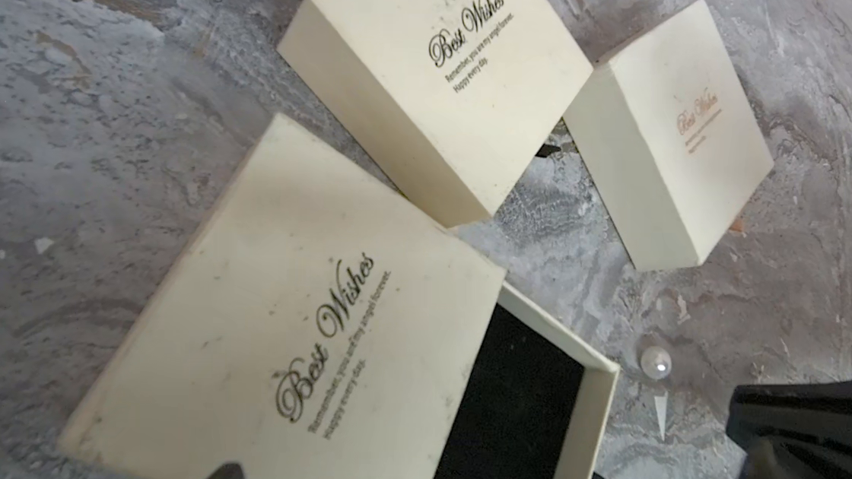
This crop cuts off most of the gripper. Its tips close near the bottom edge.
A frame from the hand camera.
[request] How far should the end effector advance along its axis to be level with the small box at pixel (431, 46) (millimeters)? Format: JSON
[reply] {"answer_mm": 95}
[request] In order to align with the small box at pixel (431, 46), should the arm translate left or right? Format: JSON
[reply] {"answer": "left"}
